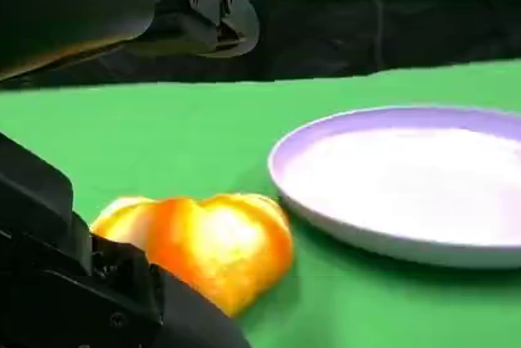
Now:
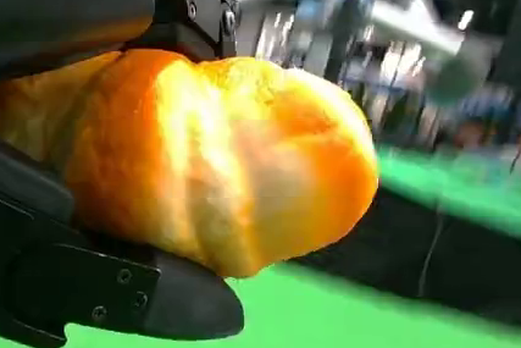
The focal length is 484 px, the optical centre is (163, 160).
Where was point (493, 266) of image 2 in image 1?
[433, 28]
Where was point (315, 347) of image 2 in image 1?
[299, 112]
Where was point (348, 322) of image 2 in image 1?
[320, 92]
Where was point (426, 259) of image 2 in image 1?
[377, 42]
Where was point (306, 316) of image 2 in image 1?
[288, 98]
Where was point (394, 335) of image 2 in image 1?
[356, 88]
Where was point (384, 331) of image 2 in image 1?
[348, 89]
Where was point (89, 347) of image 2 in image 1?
[140, 158]
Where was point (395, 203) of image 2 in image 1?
[340, 2]
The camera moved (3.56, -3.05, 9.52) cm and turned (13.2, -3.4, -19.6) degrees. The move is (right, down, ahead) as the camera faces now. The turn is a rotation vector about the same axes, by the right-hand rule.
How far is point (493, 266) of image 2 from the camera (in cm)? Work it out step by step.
In image 1: (433, 28)
Lens distortion: too large to triangulate
Estimated depth: about 81.4 cm
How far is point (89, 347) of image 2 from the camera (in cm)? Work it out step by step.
In image 1: (140, 158)
Lens distortion: small
Corrected for the turn = (140, 158) rotated by (-13.2, 3.4, 19.6) degrees = (151, 266)
Parallax in y = 266 - 347 = -81 px
Pixels from centre = 266 - 160 = 106 px
Depth = (focal length * move down - pixels from centre * move ahead) / parallax = (484 * (-3.05) - 106 * 9.52) / (-81) = (-1476.2 - 1009.12) / (-81) = -2485.32 / (-81) = 30.7 cm
